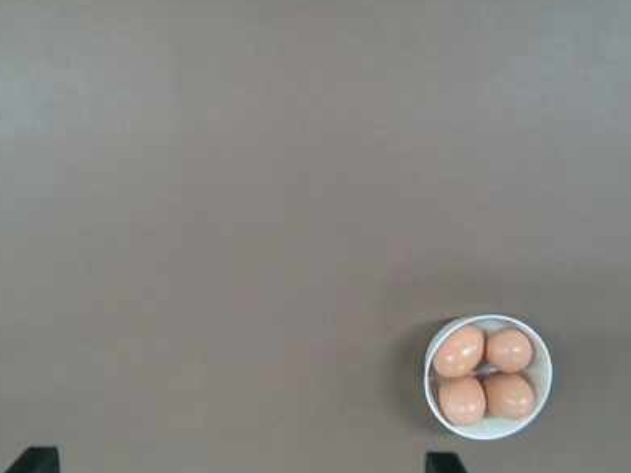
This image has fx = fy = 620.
Estimate how far from the lens the spot at pixel (498,164) is.
A: 535.0 cm
B: 257.5 cm
C: 59.6 cm
D: 123.9 cm
=> C: 59.6 cm
What's the range from the camera to the round white bowl seen at (533,408)?
A: 58.7 cm
B: 174.4 cm
C: 34.0 cm
D: 101.2 cm
=> A: 58.7 cm
what is distance of the spot at pixel (501,467) to the camera
A: 29.5 cm
B: 93.1 cm
C: 63.5 cm
D: 43.3 cm
=> C: 63.5 cm
How far from the camera would you say the spot at pixel (567,97) is?
A: 59.3 cm
B: 106.2 cm
=> A: 59.3 cm
